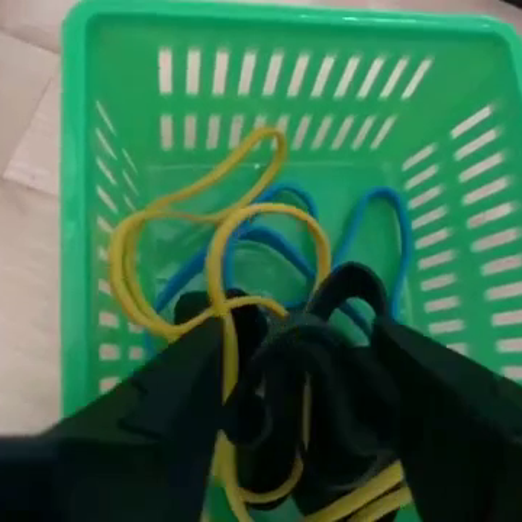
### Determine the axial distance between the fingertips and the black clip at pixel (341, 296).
Around 2.2 centimetres

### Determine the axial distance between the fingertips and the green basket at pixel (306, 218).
Around 3.9 centimetres

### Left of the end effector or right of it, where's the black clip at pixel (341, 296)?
Right

